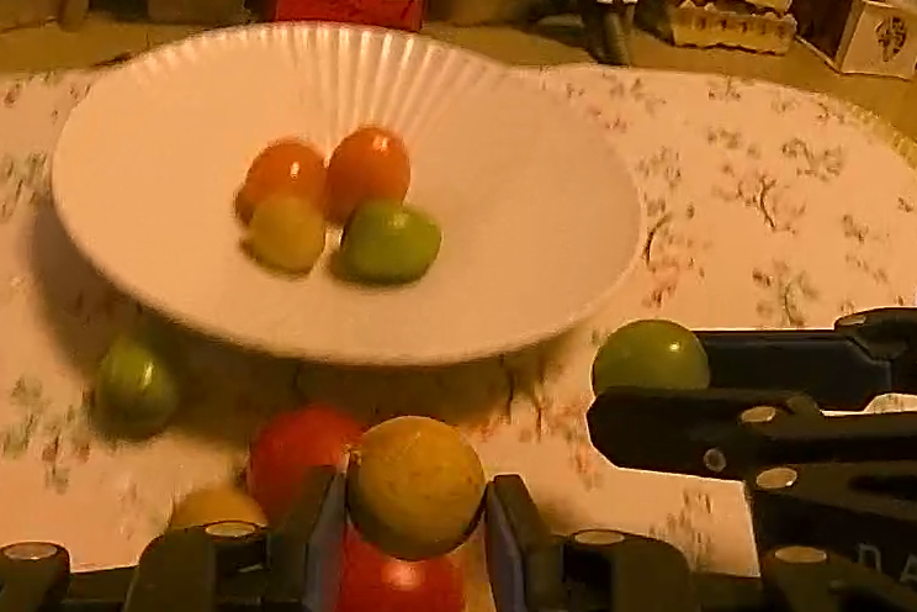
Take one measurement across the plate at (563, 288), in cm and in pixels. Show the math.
Actual size: about 20.5 cm
Edge pixels: (53, 151), (638, 242)
Size in pixels = sqrt((638 - 53)^2 + (242 - 151)^2) = 592 px
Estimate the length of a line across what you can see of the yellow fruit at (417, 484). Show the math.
Actual size: about 2.3 cm
Edge pixels: (417, 417), (417, 559)
Size in pixels = 559 - 417 = 142 px
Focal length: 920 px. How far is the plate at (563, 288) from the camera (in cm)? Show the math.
Distance = focal length * actual size / size in pixels = 920 * 20.5 / 592 = 31.9 cm
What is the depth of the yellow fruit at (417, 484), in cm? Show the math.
Distance = focal length * actual size / size in pixels = 920 * 2.3 / 142 = 14.9 cm
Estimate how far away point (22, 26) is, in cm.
115.7
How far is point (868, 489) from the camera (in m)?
0.128
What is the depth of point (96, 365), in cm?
27.8
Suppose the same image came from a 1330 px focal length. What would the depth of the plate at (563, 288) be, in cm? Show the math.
Distance = focal length * actual size / size in pixels = 1330 * 20.5 / 592 = 46.1 cm
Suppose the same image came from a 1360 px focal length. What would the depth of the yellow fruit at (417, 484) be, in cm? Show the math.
Distance = focal length * actual size / size in pixels = 1360 * 2.3 / 142 = 22.0 cm
